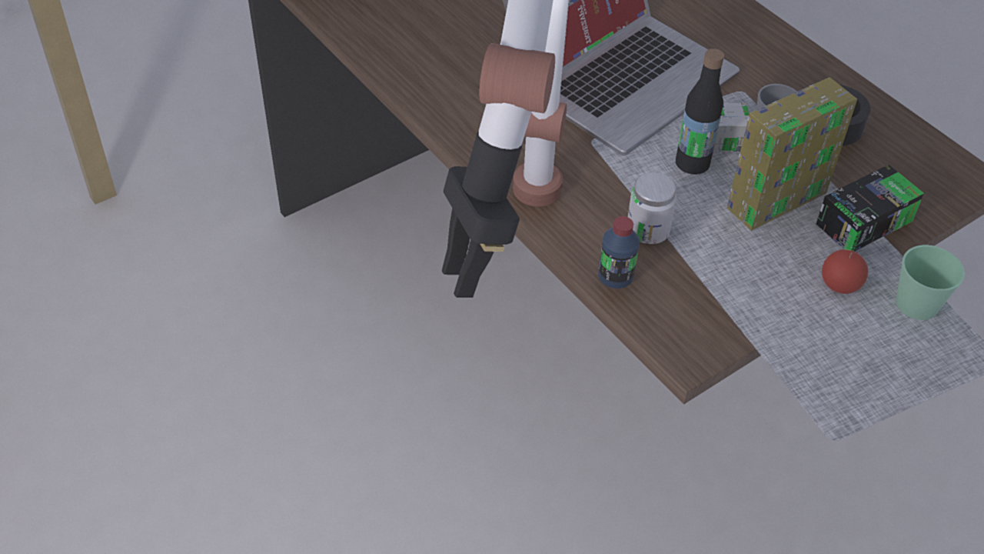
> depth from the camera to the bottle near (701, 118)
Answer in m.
approx. 1.96 m
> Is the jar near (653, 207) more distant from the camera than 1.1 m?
yes
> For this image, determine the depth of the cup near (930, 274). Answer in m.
approx. 1.87 m
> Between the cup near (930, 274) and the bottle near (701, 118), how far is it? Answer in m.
approx. 0.43 m
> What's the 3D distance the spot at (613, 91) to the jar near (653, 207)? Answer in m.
approx. 0.37 m
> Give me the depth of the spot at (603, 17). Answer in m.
approx. 2.24 m
